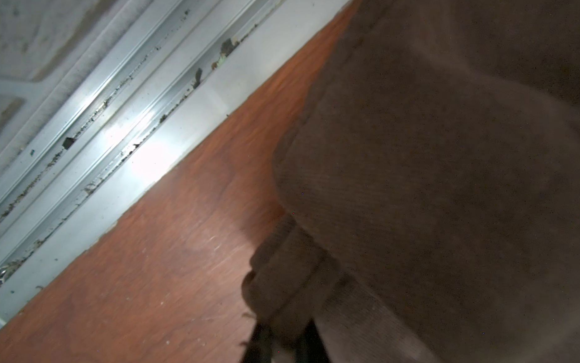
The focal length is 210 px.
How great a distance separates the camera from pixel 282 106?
9.4 centimetres

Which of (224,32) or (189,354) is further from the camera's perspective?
(189,354)

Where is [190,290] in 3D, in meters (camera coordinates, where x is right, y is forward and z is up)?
(-0.054, 0.111, -0.055)

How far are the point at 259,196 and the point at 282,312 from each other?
47 mm

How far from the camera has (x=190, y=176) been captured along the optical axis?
10.0 cm

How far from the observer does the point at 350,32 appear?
89 millimetres

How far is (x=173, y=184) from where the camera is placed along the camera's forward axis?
100mm

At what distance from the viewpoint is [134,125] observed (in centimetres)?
10.6

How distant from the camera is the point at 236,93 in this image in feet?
0.320

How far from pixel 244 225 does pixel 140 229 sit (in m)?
0.053

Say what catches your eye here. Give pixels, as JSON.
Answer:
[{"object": "trousers", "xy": [428, 188]}]

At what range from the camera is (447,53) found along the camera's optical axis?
8.7cm

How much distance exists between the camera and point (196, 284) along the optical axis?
0.110m

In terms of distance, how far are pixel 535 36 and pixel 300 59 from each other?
0.090 m

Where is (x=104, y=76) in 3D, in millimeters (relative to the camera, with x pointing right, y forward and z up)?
(-94, 105, 50)

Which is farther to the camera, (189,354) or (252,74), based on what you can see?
(189,354)
